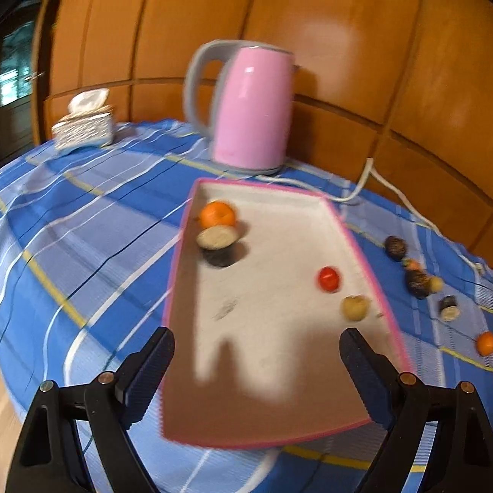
With the gripper opened to 0.04 m, will the red fruit at [329, 278] fit between the fingers? Yes or no?
Yes.
How far apart are the pink-rimmed tray at [349, 237] and the tissue box at [83, 127] in real space, point to point?
~0.638 m.
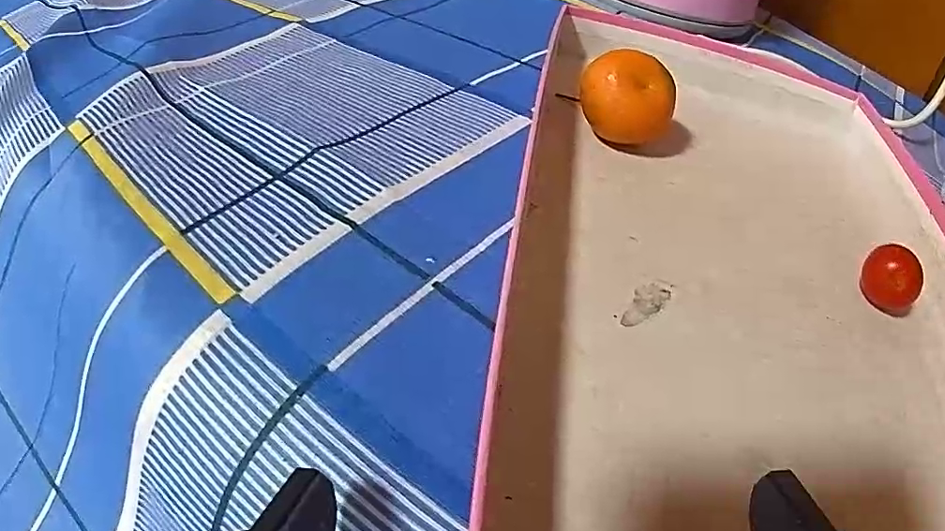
With the gripper opened to 0.06 m, will the orange at [628, 96] fit between the fingers? Yes or no?
Yes.
How far apart are the small red tomato at [891, 279] and the orange at [628, 96] in real space, point to point?
~0.126 m.
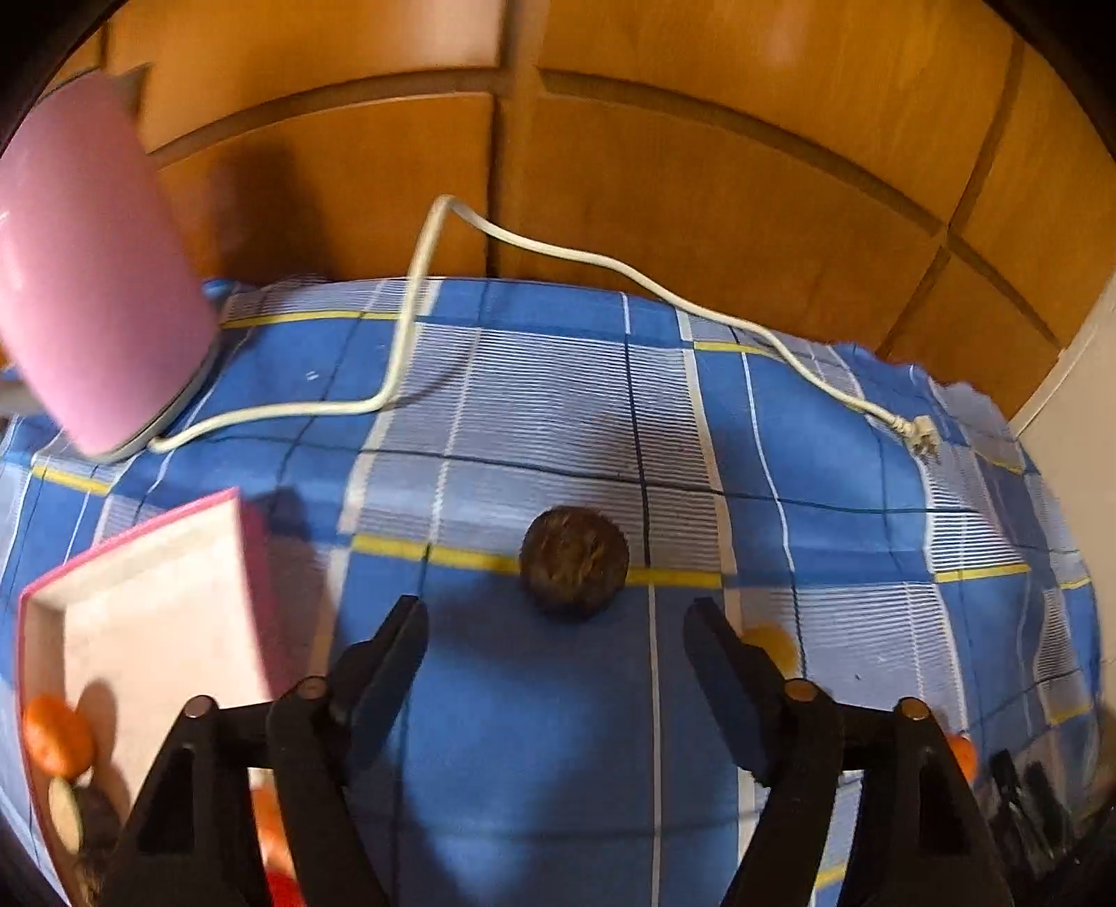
With the gripper opened to 0.1 m, will the round brown fuzzy fruit at [574, 560] fit between the fingers? Yes or no?
Yes.
How far apart are the round brown fuzzy fruit at [574, 560] and the blue plaid tablecloth at [531, 754] in real space, point to point?
~0.075 m.
